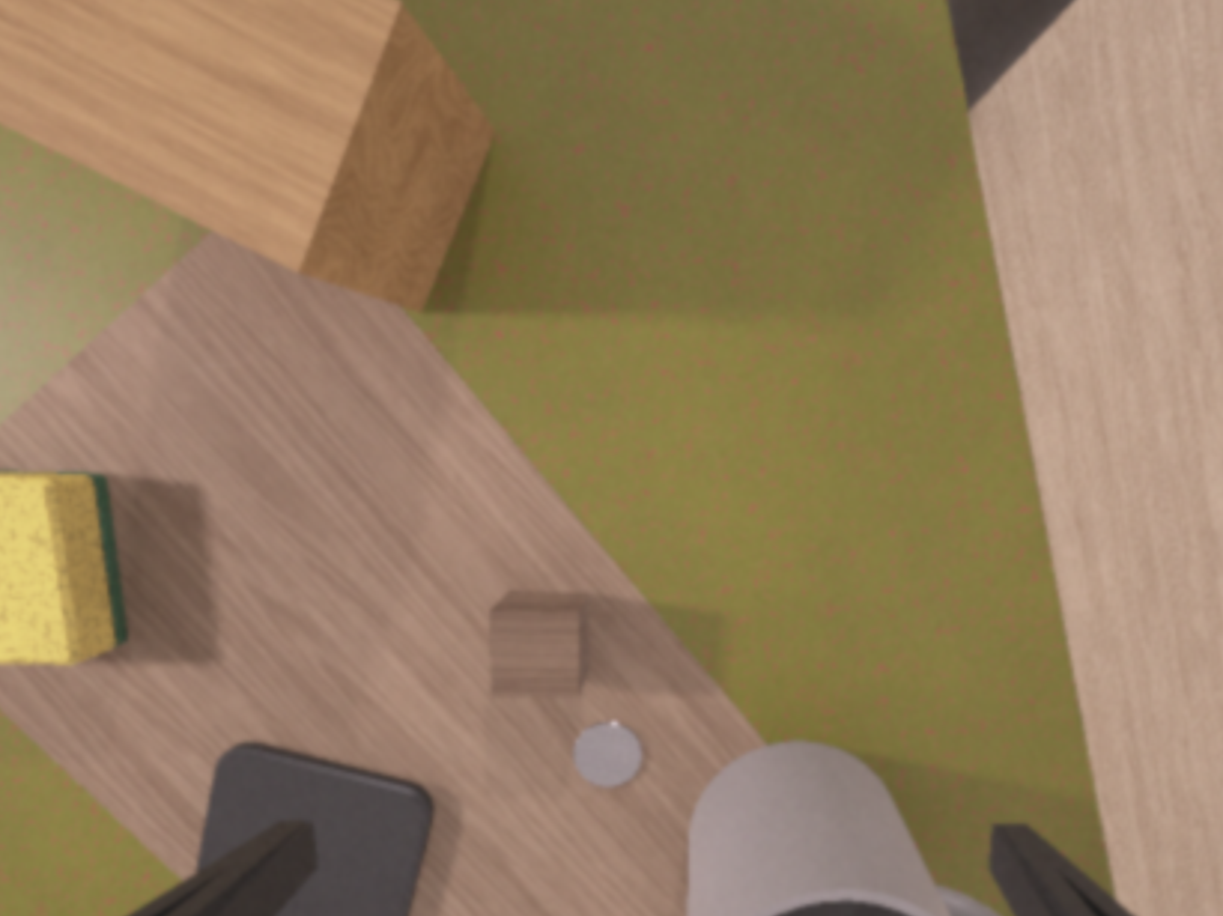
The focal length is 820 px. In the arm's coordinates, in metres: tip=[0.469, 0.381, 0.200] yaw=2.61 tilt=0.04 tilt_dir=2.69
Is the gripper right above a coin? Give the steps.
Coin: pixel (607, 753)
Spot straight below the gripper: (677, 569)
Error right in the picture ≈ -0.026 m
Error up in the picture ≈ -0.066 m
Picture right, in the arm's axes = (cos(yaw), sin(yaw)) = (cos(2.61), sin(2.61)) = (-0.862, 0.507)
Picture up, in the arm's axes = (-sin(yaw), cos(yaw)) = (-0.507, -0.862)
Move = error right × picture right + error up × picture up = -0.026 × (-0.862, 0.507) + (-0.066) × (-0.507, -0.862) = (0.056, 0.044) m
Target = tip + move = (0.469, 0.381) + (0.056, 0.044) = (0.525, 0.425) m
Distance to move = √(0.056² + 0.044²) = 0.071 m
Lined up (within 0.02 m)? 0.071 ≥ 0.02, so no
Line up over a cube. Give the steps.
Cube: pixel (541, 642)
Spot straight below the gripper: (677, 569)
Error right in the picture ≈ -0.042 m
Error up in the picture ≈ -0.018 m
Picture right, in the arm's axes = (cos(yaw), sin(yaw)) = (cos(2.61), sin(2.61)) = (-0.862, 0.507)
Picture up, in the arm's axes = (-sin(yaw), cos(yaw)) = (-0.507, -0.862)
Move = error right × picture right + error up × picture up = -0.042 × (-0.862, 0.507) + (-0.018) × (-0.507, -0.862) = (0.045, -0.006) m
Target = tip + move = (0.469, 0.381) + (0.045, -0.006) = (0.514, 0.375) m
Distance to move = √(0.045² + (-0.006)²) = 0.045 m
Lined up to begin with (within 0.02 m)? 0.045 ≥ 0.02, so no
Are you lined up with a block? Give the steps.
Block: pixel (222, 76)
Spot straight below the gripper: (677, 569)
Error right in the picture ≈ -0.093 m
Error up in the picture ≈ 0.124 m
Picture right, in the arm's axes = (cos(yaw), sin(yaw)) = (cos(2.61), sin(2.61)) = (-0.862, 0.507)
Picture up, in the arm's axes = (-sin(yaw), cos(yaw)) = (-0.507, -0.862)
Move = error right × picture right + error up × picture up = -0.093 × (-0.862, 0.507) + 0.124 × (-0.507, -0.862) = (0.017, -0.154) m
Target = tip + move = (0.469, 0.381) + (0.017, -0.154) = (0.486, 0.227) m
Distance to move = √(0.017² + (-0.154)²) = 0.155 m
Lined up (within 0.02 m)? 0.155 ≥ 0.02, so no
